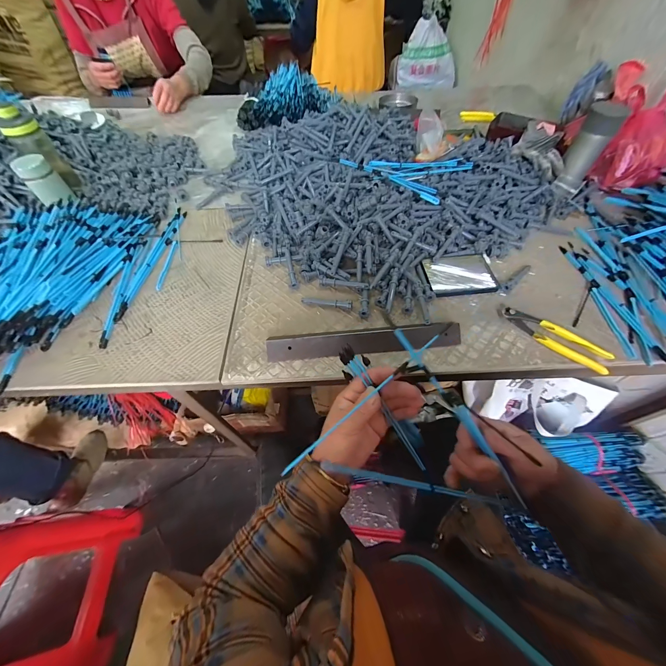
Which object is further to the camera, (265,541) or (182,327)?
(182,327)

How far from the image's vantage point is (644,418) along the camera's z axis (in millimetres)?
696

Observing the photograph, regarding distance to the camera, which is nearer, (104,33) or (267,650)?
(267,650)

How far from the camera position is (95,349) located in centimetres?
47.8

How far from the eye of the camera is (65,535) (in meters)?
0.74

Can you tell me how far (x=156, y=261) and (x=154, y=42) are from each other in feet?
3.74

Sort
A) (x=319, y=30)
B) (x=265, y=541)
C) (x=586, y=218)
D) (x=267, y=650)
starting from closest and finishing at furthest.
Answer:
(x=267, y=650) < (x=265, y=541) < (x=586, y=218) < (x=319, y=30)

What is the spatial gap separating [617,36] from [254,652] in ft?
4.78

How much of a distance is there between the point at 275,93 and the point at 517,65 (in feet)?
3.39

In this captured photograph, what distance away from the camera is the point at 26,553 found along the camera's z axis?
25.54 inches

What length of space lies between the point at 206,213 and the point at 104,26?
42.08 inches

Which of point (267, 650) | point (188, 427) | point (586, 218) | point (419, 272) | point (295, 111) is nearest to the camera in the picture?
point (267, 650)

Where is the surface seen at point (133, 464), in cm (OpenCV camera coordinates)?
(-77.4, 51.1, 109.9)

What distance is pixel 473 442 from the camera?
0.30 m

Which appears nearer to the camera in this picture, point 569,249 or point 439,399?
point 569,249

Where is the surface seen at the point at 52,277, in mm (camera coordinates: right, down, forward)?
(-477, -94, 481)

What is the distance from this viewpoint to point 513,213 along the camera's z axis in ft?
2.09

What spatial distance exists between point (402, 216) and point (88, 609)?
125.9 centimetres

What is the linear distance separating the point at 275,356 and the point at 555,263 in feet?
1.88

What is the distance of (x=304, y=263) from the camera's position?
56.5cm

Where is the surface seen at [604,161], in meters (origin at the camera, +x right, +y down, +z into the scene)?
(0.642, -0.406, 0.668)

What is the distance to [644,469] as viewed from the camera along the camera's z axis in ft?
2.33

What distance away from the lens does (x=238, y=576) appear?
11.06 inches
